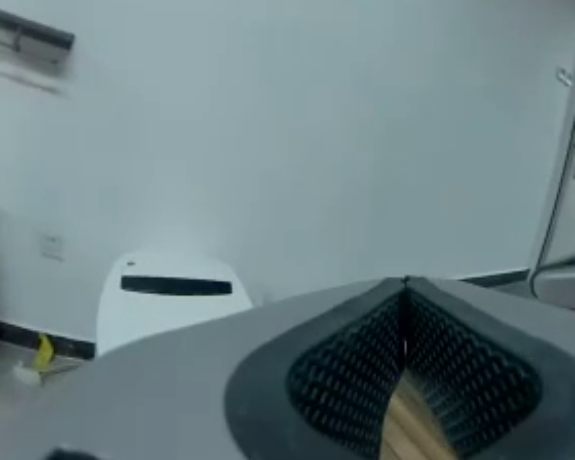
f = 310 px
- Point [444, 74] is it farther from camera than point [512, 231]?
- no
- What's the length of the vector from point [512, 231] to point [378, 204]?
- 102.9 cm
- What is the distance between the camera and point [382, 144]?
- 116.5 cm
